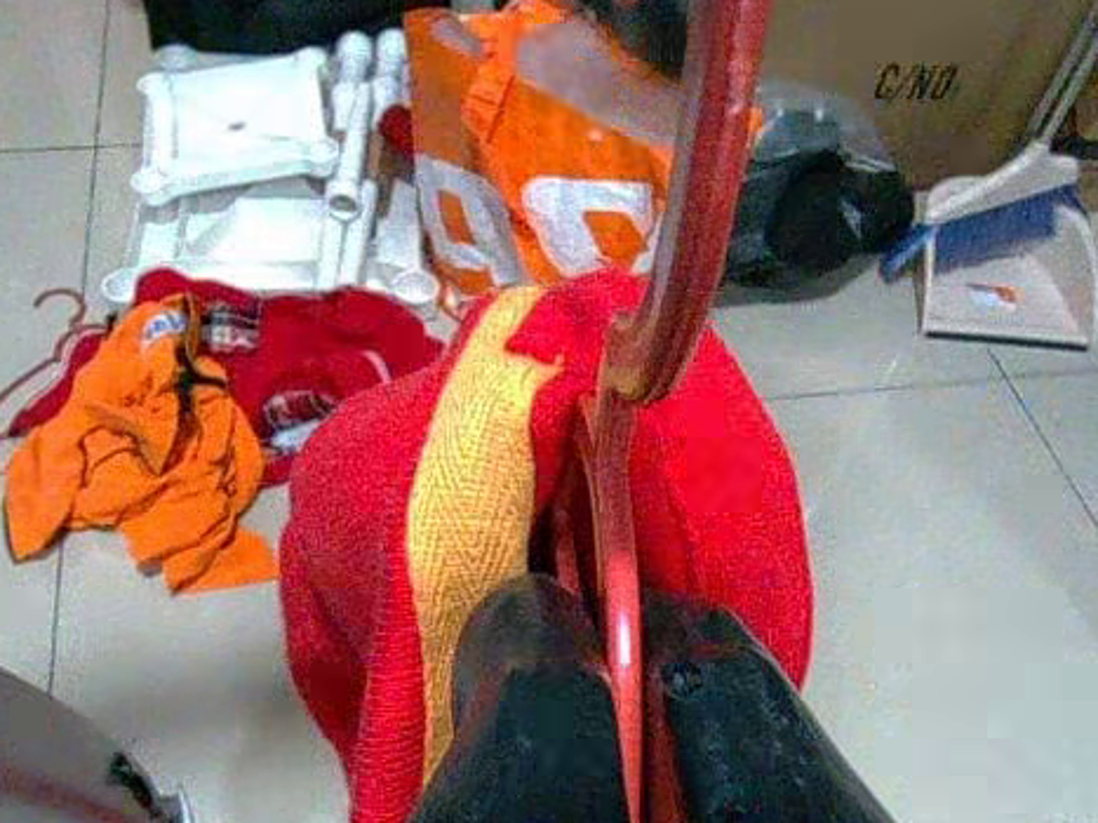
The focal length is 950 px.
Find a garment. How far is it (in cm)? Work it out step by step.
Pixel: (151, 455)
Edge pixels: (7, 464), (253, 437)
Apparent span = √((253 - 7)² + (464 - 437)²) = 247 px
Real span ≈ 24.9 cm
Distance from the camera = focal length · real span / apparent span = 950 · 24.9 / 247 = 95.8 cm
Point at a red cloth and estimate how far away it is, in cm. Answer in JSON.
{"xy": [720, 539], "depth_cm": 12.1}
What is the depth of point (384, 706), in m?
0.110
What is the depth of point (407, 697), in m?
0.108
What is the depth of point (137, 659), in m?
0.887
